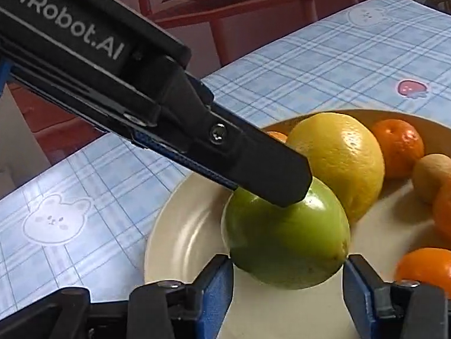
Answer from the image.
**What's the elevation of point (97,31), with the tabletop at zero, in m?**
0.165 meters

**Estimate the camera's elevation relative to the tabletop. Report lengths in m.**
0.187 meters

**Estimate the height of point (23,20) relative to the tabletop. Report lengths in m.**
0.173 meters

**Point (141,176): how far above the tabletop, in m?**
0.000 meters

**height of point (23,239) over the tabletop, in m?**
0.000 meters

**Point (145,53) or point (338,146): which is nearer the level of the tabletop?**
point (338,146)

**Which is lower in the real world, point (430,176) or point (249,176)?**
point (430,176)

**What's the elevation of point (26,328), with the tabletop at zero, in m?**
0.127 meters

